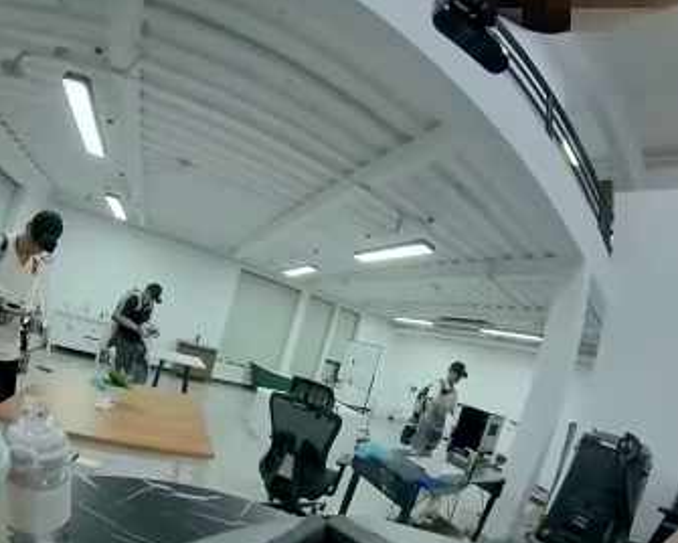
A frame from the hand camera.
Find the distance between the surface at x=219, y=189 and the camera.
The surface at x=219, y=189 sits 3.89 m from the camera.
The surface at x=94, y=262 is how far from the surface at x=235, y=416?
The real-world distance between the surface at x=235, y=416 and the surface at x=94, y=262 is approximately 3.73 m.
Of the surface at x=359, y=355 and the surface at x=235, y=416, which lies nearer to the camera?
Looking at the surface at x=359, y=355 and the surface at x=235, y=416, what sits nearer the lens is the surface at x=235, y=416.
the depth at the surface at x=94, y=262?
The picture puts the surface at x=94, y=262 at a depth of 4.65 m.
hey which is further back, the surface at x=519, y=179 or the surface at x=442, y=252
Of the two, the surface at x=519, y=179 and the surface at x=442, y=252, the farther is the surface at x=442, y=252.
